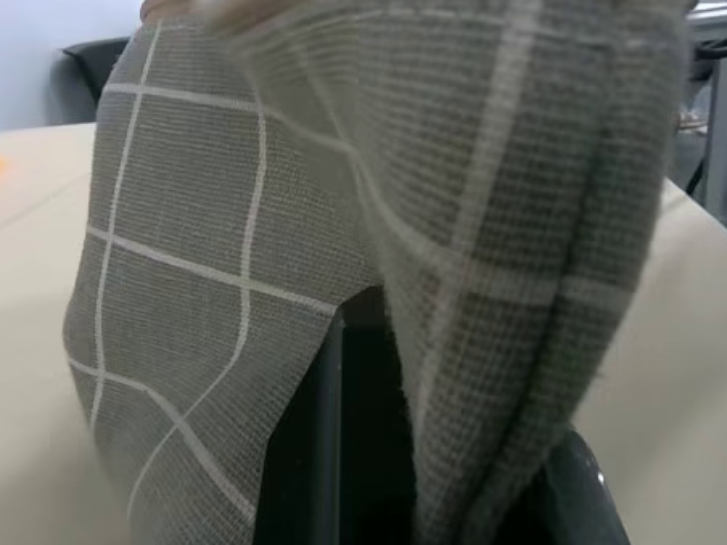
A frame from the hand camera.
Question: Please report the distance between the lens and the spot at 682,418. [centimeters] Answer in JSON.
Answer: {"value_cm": 16.5}

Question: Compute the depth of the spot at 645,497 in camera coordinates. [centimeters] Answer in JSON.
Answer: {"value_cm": 14.2}

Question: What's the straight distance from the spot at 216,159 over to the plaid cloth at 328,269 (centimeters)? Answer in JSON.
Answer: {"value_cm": 3.3}

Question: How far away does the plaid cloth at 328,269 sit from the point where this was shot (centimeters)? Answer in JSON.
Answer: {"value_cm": 9.7}

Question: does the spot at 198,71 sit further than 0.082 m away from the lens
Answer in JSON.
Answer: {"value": true}

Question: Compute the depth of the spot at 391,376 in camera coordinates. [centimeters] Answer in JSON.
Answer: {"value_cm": 6.6}

